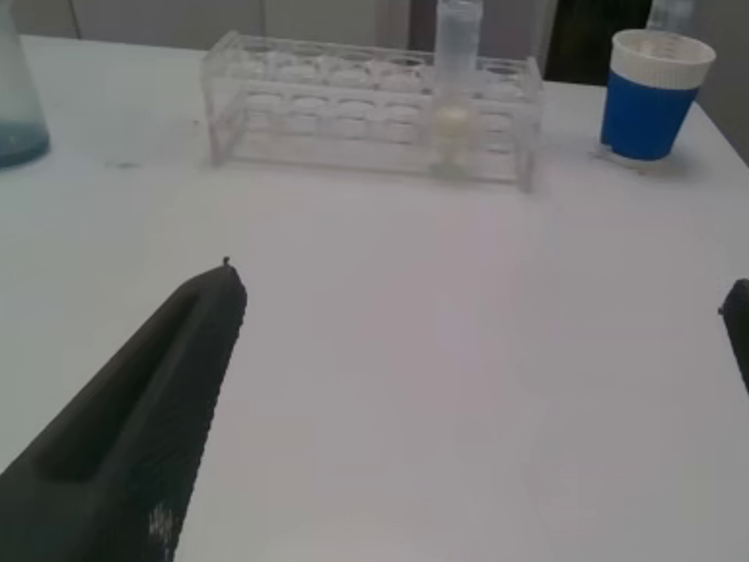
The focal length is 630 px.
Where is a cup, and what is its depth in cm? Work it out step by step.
Pixel: (662, 61)
Edges: (649, 160), (666, 31)
Apparent size = √((666 − 649)² + (160 − 31)²) = 130 px
Real size ≈ 9.8 cm
Distance from the camera = focal length × real size ÷ apparent size = 630 × 9.8 ÷ 130 = 47.5 cm
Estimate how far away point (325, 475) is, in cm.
26.9
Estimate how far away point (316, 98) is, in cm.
46.8
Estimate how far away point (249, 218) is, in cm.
41.5
